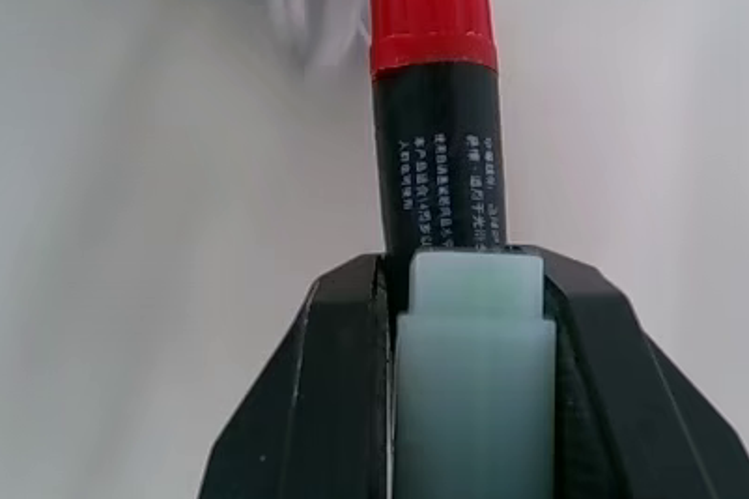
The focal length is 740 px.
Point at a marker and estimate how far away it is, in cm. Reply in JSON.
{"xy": [434, 57], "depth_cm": 9.3}
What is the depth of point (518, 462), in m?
0.07
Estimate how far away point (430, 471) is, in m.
0.07
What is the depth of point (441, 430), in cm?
7.0
